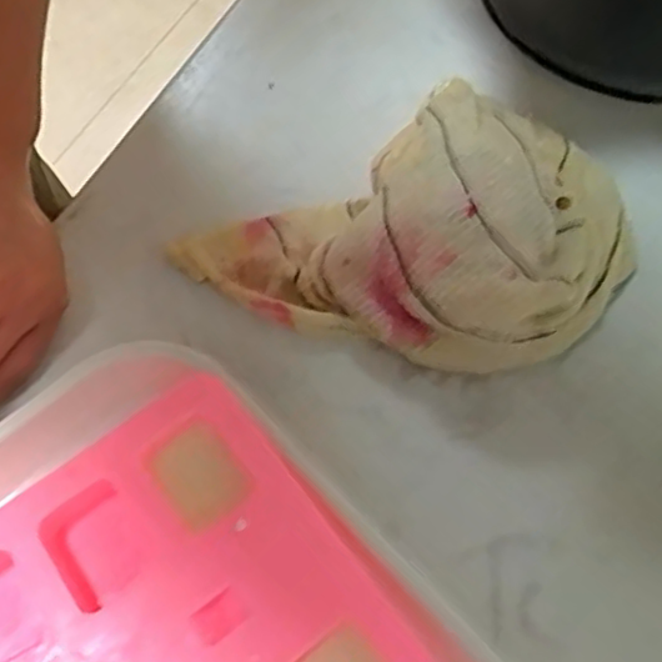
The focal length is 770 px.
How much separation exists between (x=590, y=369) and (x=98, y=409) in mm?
200

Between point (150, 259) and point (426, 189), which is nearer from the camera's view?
point (426, 189)

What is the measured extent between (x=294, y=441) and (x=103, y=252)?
5.03 inches

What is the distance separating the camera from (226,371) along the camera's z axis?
297 mm

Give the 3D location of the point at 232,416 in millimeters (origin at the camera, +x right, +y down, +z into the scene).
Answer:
(-36, 31, 280)

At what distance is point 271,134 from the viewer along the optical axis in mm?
368

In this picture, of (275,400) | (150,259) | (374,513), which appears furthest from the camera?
(150,259)

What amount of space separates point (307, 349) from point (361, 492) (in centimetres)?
6.8

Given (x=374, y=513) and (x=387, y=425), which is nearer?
(x=374, y=513)

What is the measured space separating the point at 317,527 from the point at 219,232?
143 millimetres

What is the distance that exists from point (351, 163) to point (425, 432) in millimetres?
131

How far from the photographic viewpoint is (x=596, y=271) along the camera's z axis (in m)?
0.307

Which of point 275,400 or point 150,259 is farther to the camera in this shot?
point 150,259

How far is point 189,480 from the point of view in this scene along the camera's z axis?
0.884ft

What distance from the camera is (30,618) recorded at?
0.265m

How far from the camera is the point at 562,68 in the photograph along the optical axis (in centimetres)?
39.0

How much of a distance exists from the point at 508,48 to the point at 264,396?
9.23 inches

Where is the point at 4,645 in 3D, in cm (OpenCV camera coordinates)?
(-11.1, 10.6, 26.3)

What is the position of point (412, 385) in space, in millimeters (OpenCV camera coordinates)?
(33, 22, 313)

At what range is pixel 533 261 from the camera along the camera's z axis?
288 mm

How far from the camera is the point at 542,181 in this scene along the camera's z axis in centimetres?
31.2

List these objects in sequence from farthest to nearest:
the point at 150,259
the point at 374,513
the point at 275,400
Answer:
the point at 150,259
the point at 275,400
the point at 374,513

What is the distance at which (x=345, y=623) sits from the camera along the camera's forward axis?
0.251m
